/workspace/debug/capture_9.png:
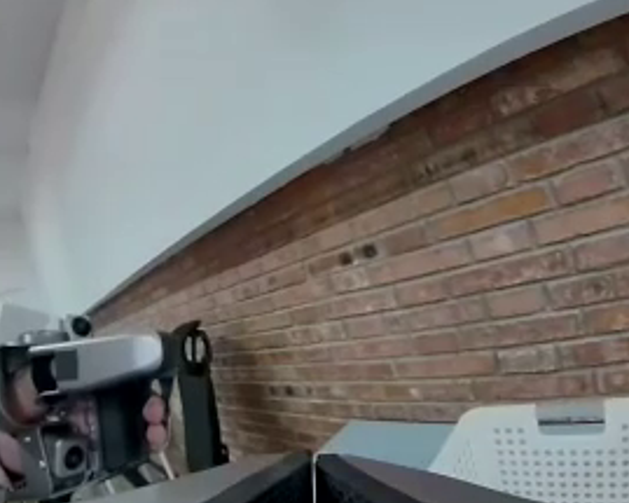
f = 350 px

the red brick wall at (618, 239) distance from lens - 0.48 m
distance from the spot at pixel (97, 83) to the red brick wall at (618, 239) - 1.84 m
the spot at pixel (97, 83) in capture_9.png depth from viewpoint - 1.34 m
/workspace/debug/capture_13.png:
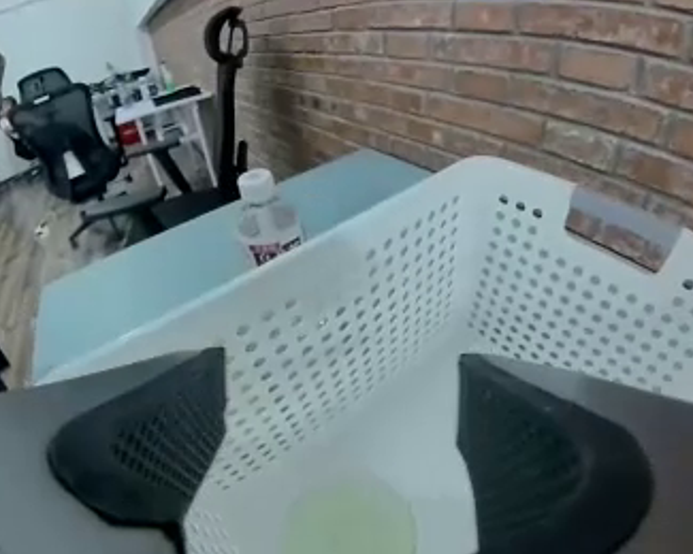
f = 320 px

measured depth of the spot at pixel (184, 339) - 0.16 m
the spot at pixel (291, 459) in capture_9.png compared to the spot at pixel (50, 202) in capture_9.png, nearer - The spot at pixel (291, 459) in capture_9.png
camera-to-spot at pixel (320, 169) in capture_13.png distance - 0.73 m
